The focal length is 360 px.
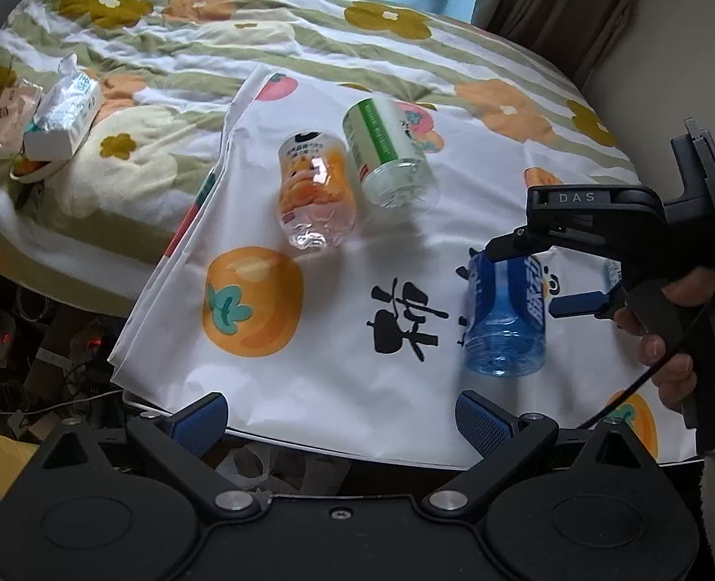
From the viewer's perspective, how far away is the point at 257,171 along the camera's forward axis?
318 millimetres

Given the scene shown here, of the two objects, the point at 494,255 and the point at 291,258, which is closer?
the point at 494,255

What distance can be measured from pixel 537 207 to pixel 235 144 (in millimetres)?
276

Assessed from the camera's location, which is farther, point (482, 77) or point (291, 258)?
point (482, 77)

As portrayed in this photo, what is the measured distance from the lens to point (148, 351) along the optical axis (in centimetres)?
18.9

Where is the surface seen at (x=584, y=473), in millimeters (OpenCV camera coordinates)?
(50, 39, 60)

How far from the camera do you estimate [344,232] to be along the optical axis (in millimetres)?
270

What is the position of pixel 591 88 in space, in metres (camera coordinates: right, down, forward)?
(0.994, -0.870, 1.123)

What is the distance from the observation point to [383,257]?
0.304 metres

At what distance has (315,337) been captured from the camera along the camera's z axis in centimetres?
26.3

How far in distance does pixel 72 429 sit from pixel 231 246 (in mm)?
223

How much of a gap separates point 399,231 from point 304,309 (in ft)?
0.369

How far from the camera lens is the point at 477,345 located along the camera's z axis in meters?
0.253

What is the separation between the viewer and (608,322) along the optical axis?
0.335m

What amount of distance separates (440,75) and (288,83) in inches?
22.94

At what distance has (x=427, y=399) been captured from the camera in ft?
0.852

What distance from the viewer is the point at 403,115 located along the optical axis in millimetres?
309

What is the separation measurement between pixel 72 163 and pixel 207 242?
0.483 meters

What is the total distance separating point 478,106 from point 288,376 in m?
0.805

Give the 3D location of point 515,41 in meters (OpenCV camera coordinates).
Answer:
(0.665, -1.045, 1.146)

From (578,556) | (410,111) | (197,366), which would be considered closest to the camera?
(578,556)

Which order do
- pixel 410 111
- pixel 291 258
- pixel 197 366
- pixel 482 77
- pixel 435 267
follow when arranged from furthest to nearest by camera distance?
pixel 482 77 → pixel 410 111 → pixel 435 267 → pixel 291 258 → pixel 197 366

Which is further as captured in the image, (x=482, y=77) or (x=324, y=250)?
(x=482, y=77)
